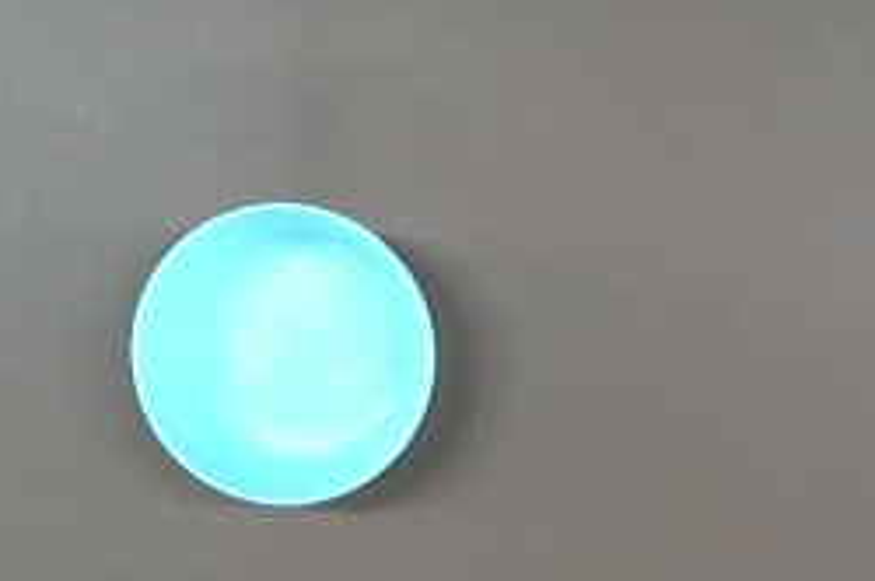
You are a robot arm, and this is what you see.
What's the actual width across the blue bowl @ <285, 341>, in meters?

0.12

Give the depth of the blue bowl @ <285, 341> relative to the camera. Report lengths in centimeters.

57

